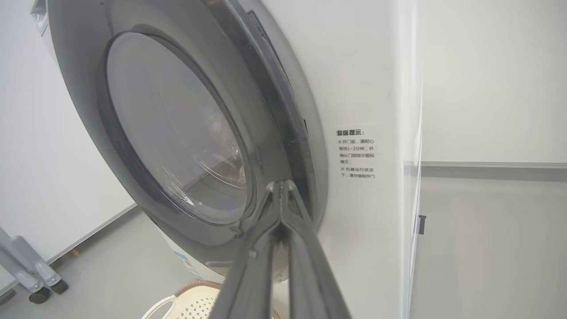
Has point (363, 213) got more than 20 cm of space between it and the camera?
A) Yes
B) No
B
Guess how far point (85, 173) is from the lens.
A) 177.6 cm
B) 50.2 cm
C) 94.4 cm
C
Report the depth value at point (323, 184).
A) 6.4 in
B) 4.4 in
A
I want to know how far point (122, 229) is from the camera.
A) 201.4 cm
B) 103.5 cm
B
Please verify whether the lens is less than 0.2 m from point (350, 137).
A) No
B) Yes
B
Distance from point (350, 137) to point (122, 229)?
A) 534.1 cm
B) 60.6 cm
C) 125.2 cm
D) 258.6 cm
C
